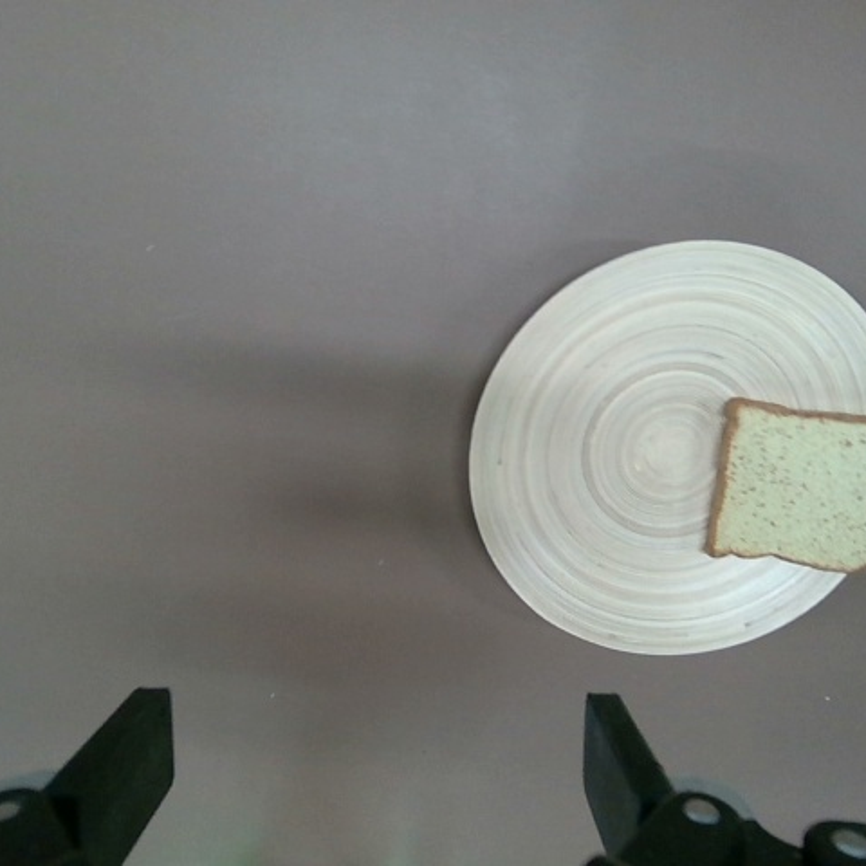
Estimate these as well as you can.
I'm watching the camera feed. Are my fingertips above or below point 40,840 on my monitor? above
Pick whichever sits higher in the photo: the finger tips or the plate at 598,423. the plate at 598,423
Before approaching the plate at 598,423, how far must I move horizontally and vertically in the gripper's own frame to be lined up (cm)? right by 13.2 cm, up by 4.5 cm
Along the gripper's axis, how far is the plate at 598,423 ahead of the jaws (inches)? 13.3 in
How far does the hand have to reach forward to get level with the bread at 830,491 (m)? 0.311 m
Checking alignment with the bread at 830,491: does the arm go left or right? right
